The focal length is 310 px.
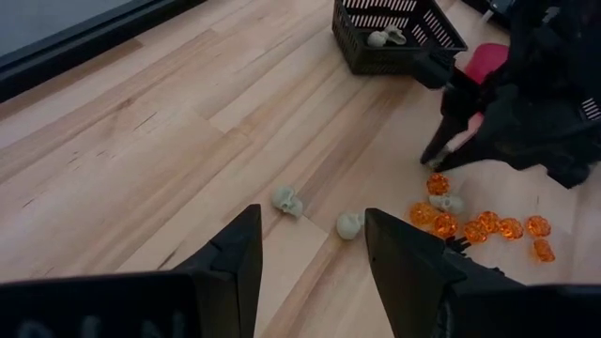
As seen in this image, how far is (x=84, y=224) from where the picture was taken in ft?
0.757

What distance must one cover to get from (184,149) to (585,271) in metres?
0.433

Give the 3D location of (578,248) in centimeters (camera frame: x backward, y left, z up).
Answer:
(-33.6, -30.8, -8.5)

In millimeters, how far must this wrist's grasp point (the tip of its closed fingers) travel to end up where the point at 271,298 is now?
155

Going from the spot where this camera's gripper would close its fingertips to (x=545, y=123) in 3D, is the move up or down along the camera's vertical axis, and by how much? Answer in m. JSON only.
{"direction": "up", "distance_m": 0.053}

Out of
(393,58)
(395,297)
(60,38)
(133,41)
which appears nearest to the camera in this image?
(395,297)

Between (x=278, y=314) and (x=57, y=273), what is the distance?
160mm

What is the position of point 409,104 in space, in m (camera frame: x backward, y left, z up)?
(-0.383, -0.135, 0.085)

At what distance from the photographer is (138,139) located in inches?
10.79

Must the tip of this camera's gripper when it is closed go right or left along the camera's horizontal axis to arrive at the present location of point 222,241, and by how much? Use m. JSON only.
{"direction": "left", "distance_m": 0.030}

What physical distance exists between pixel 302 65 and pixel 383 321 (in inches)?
11.38

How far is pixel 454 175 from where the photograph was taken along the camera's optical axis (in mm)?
344

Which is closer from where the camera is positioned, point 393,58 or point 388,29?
point 393,58

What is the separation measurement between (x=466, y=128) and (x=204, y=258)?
10.94 inches

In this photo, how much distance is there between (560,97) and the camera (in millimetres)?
222

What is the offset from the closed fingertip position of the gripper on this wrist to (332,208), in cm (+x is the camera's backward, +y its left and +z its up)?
(-17.8, -1.8, -1.6)

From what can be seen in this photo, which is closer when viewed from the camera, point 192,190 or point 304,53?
point 192,190

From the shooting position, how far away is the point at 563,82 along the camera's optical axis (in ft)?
0.714

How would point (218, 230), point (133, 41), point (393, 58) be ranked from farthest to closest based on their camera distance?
point (393, 58) → point (133, 41) → point (218, 230)

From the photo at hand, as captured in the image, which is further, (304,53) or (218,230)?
(304,53)

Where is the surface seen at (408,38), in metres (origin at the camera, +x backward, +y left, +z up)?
(-0.442, -0.154, 0.194)

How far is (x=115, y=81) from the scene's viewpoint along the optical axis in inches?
11.70

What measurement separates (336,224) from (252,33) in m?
0.259

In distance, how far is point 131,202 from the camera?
0.810ft

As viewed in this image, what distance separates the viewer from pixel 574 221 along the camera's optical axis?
354 millimetres

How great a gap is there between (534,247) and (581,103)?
0.556 ft

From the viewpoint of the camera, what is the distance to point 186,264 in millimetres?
65
